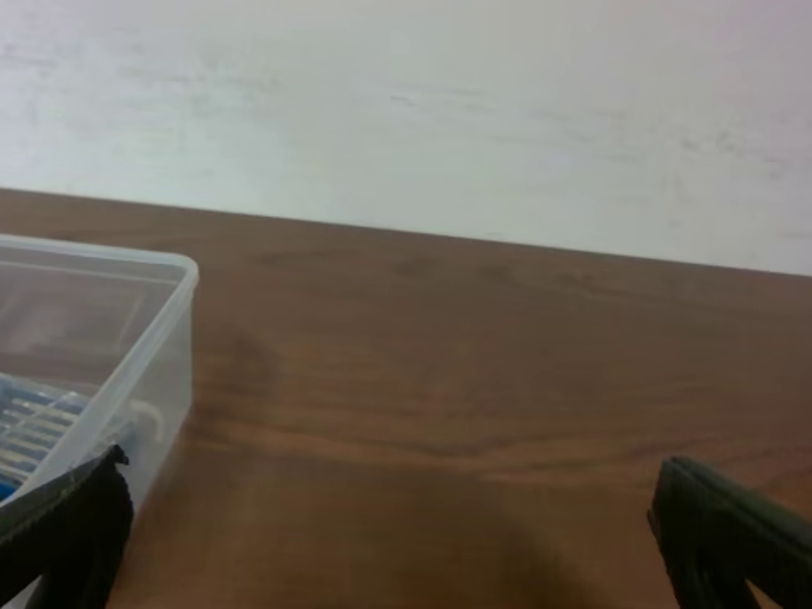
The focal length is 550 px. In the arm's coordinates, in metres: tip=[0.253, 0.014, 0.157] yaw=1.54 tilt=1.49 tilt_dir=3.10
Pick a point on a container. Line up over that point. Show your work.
Container: pixel (58, 313)
Spot straight below the gripper: below the image
Offset right in the image ≈ -0.195 m
Offset up in the image ≈ 0.222 m
Image right, in the arm's axes = (cos(yaw), sin(yaw)) = (cos(1.54), sin(1.54)) = (0.031, 1.000)
Image up, in the arm's axes = (-sin(yaw), cos(yaw)) = (-1.000, 0.031)
Move = offset right * image right + offset up * image up = -0.195 * (0.031, 1.000) + 0.222 * (-1.000, 0.031) = (-0.228, -0.188) m
Goal = tip + move = (0.253, 0.014) + (-0.228, -0.188) = (0.025, -0.174) m
Length of the move = sqrt((-0.228)^2 + (-0.188)^2) = 0.296 m
Lined up before the move (within 0.02 m)? 0.296 >= 0.02, so no
